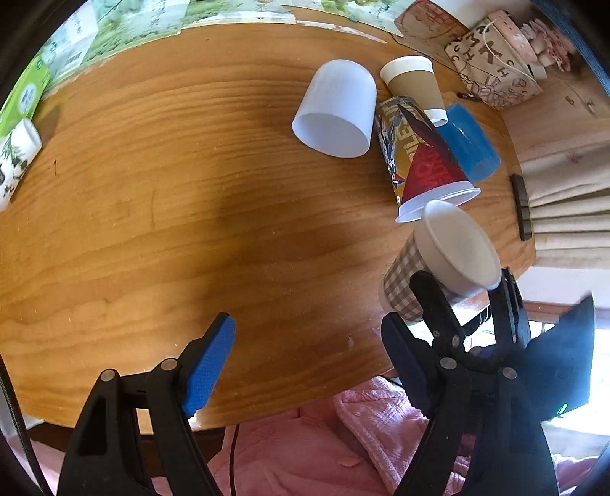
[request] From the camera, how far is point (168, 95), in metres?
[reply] roughly 0.157 m
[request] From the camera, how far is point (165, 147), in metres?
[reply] roughly 0.160 m
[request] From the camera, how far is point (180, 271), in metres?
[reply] roughly 0.166 m
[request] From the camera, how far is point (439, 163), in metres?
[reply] roughly 0.158 m
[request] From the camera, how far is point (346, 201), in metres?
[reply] roughly 0.210 m
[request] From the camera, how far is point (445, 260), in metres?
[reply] roughly 0.115 m
